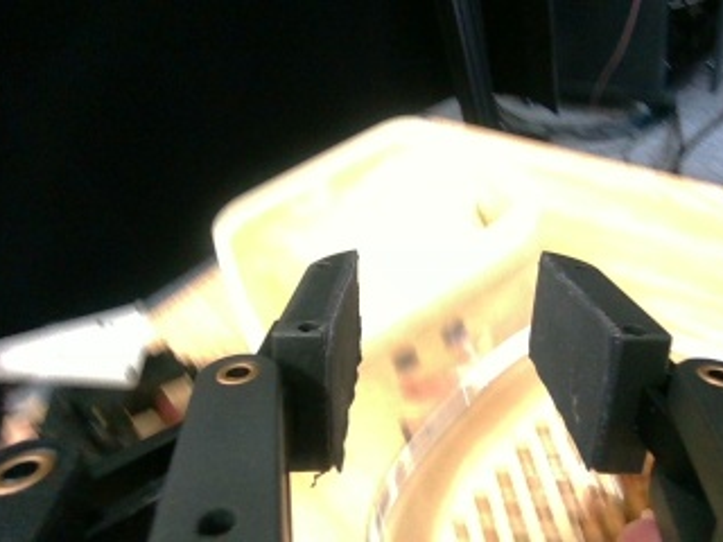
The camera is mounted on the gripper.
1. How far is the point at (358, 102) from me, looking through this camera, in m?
1.44
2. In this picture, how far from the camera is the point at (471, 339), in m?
0.24
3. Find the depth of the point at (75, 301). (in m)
1.27
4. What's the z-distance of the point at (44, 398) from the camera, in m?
0.28
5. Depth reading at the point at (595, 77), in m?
1.41
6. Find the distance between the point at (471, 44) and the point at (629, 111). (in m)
0.56
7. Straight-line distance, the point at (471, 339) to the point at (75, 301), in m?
1.28
